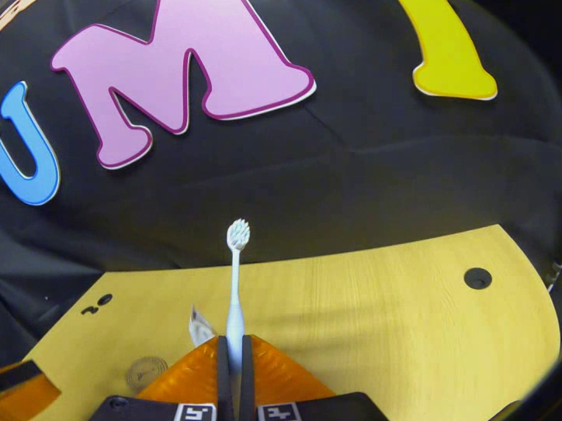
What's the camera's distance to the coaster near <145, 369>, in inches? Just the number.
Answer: 11.5
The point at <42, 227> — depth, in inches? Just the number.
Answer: 18.7
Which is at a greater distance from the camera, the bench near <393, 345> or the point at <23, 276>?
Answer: point at <23, 276>
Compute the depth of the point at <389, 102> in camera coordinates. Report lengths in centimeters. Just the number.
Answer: 28.9
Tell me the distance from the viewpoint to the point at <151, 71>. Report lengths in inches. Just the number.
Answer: 10.0
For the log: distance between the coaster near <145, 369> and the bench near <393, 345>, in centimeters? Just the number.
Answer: 39.0
